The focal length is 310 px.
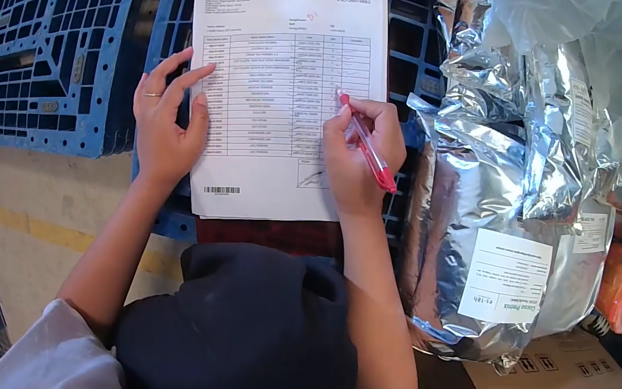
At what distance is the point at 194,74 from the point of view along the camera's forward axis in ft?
0.941

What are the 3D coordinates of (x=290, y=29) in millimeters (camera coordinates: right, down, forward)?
(-20, -183, 305)

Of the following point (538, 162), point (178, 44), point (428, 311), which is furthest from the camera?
point (178, 44)

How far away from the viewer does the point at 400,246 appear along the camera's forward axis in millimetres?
350

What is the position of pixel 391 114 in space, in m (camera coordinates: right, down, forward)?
(0.074, -0.074, 0.272)

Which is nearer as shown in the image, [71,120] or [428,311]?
[428,311]

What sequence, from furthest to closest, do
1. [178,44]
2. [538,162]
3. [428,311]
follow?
[178,44] → [428,311] → [538,162]

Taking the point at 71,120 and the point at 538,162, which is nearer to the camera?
the point at 538,162

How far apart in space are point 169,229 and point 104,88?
21.4 centimetres

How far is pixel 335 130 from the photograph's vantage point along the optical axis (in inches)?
11.38

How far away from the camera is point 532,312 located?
9.23 inches

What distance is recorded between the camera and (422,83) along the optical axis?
0.325 meters

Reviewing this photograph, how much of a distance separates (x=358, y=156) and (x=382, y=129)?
0.034m

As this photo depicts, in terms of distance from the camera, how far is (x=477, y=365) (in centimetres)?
37.5

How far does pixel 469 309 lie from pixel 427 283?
5.6cm

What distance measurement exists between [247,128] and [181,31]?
151 mm

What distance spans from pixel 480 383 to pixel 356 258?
288 mm

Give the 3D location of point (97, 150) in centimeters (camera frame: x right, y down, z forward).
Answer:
(-28.4, -6.9, 34.1)

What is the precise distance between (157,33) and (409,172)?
346mm

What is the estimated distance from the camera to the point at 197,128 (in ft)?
0.998

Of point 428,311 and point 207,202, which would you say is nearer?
point 428,311

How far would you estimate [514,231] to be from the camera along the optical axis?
0.768 ft

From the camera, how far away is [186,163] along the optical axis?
0.312 metres
